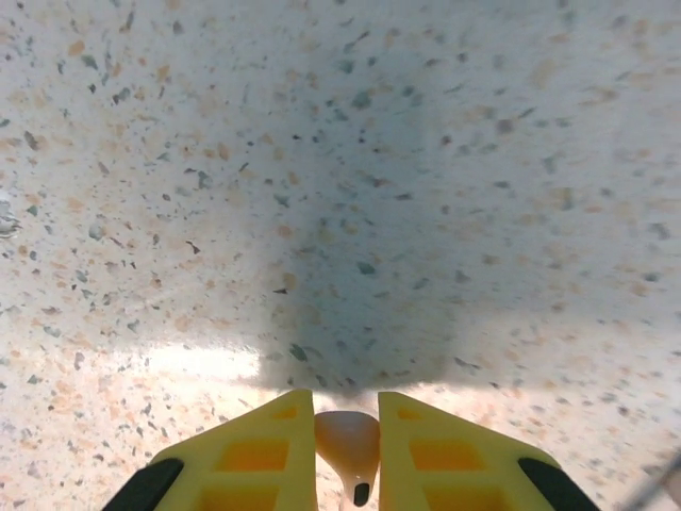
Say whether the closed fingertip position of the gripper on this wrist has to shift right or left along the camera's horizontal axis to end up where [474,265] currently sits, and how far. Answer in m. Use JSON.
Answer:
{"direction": "right", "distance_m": 0.028}

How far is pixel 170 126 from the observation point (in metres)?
0.09

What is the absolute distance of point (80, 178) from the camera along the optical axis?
0.09 m

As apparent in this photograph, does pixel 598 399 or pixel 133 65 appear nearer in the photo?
pixel 133 65

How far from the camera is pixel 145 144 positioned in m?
0.09

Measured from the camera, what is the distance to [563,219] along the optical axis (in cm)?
8.9

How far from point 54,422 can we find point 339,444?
7.6 centimetres

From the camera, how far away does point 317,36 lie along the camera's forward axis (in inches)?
3.12

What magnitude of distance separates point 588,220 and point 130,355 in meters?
0.11

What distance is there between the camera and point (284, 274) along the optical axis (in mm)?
94

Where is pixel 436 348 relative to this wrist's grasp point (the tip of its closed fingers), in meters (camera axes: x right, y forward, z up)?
(0.021, 0.005, 0.014)

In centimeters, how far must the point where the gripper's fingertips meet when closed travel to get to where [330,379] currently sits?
1.1

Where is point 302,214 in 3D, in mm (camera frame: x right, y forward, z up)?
(-8, 90, 10)

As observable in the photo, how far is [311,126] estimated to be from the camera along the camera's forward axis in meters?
0.08

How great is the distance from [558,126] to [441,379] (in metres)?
0.06

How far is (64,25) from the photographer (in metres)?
0.08

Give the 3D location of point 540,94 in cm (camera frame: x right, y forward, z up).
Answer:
(3.9, 8.1, 3.3)

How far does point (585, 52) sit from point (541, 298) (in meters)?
0.05

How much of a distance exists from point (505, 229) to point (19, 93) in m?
0.10

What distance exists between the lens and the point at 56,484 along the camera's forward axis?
11.3 cm

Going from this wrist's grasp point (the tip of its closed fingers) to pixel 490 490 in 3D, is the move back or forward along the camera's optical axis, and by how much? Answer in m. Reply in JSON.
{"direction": "back", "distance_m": 0.035}

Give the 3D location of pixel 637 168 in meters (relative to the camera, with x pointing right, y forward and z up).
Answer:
(0.061, 0.085, 0.019)

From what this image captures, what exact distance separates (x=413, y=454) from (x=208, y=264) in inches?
2.27
